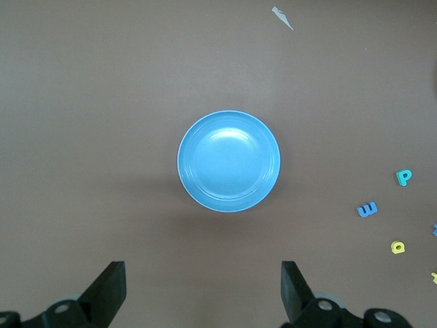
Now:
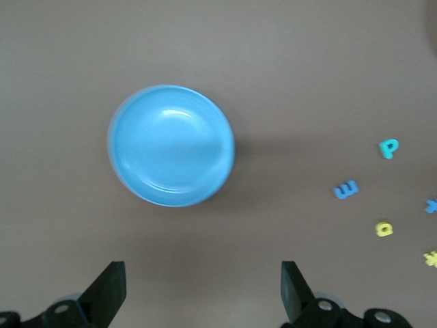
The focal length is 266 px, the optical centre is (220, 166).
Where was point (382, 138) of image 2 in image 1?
[399, 168]
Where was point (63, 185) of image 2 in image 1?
[127, 186]
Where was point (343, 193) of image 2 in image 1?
[365, 212]
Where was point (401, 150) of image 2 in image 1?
[414, 180]
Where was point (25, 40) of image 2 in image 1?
[120, 65]
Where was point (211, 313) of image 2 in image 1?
[240, 316]
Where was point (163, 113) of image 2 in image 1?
[223, 132]
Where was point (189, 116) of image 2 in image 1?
[244, 137]
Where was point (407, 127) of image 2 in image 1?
[419, 161]
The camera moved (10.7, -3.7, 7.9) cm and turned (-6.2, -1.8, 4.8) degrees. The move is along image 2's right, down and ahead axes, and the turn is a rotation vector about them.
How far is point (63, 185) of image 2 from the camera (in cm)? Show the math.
In image 1: (127, 186)
Lens distortion: small
With the camera's turn undone = (127, 186) rotated by (6.2, 1.8, -4.8) degrees = (137, 164)
Parallax in x = 137 - 63 = 74 px
Pixels from centre = 137 - 220 = -83 px
Depth = (focal length · move right - pixels from centre · move ahead) / parallax = (266 · 10.7 - (-83) · 7.9) / 74 = (2846.2 - (-655.7)) / 74 = 3501.9 / 74 = 47.3 cm
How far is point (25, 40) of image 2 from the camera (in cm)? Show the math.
In image 1: (120, 65)
Lens distortion: small
With the camera's turn undone = (120, 65) rotated by (6.2, 1.8, -4.8) degrees = (115, 41)
Parallax in x = 115 - 25 = 90 px
Pixels from centre = 115 - 220 = -105 px
Depth = (focal length · move right - pixels from centre · move ahead) / parallax = (266 · 10.7 - (-105) · 7.9) / 90 = (2846.2 - (-829.5)) / 90 = 3675.7 / 90 = 40.8 cm
